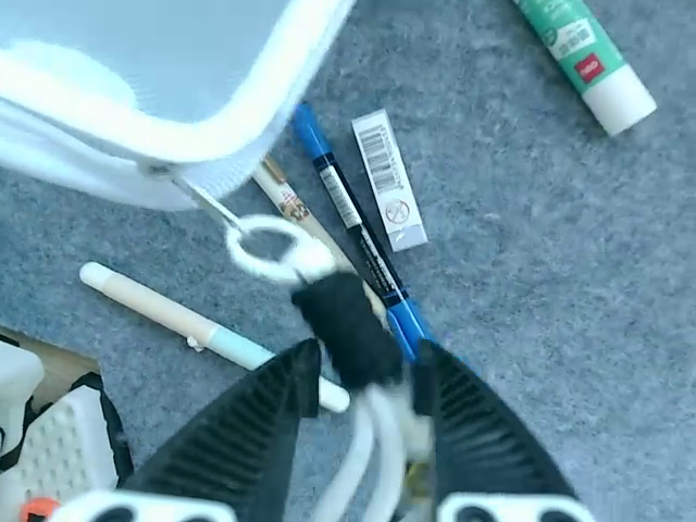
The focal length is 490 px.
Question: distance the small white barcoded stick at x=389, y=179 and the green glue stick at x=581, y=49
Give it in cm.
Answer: 9.1 cm

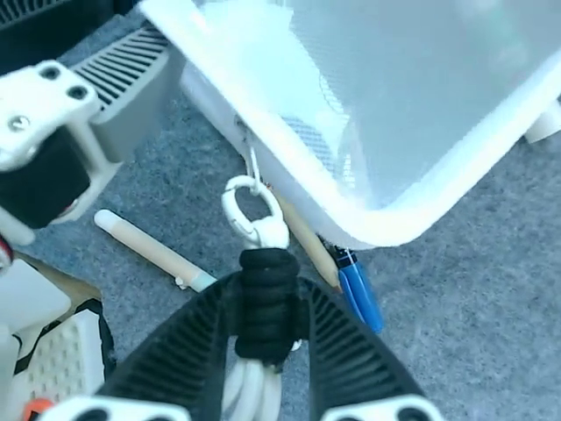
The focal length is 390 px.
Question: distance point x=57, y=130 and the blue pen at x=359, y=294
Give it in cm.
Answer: 16.3 cm

